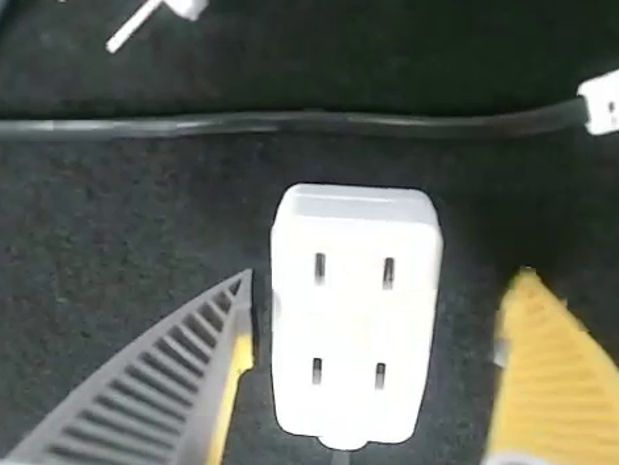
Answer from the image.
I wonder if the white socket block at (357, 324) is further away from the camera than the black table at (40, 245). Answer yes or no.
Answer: No.
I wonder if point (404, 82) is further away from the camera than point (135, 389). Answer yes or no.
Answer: Yes.
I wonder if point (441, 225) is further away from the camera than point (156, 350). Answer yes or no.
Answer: Yes.
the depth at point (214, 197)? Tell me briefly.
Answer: 13 cm from the camera.
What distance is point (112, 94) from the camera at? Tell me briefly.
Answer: Depth: 13 cm.
